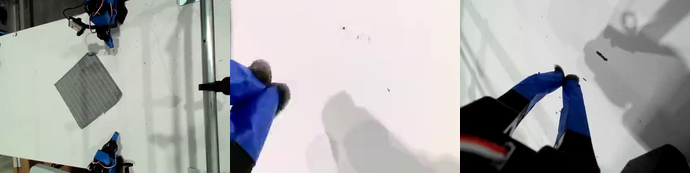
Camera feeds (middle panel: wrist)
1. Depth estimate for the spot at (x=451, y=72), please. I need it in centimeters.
12.9 centimeters
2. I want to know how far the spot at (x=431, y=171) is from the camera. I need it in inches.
5.2 inches
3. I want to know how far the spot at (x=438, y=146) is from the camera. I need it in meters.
0.131 meters
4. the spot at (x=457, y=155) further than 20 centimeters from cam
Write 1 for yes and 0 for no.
0
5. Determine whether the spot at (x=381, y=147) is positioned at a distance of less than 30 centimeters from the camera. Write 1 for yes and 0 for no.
1
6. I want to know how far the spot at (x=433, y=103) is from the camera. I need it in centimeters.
13.4 centimeters
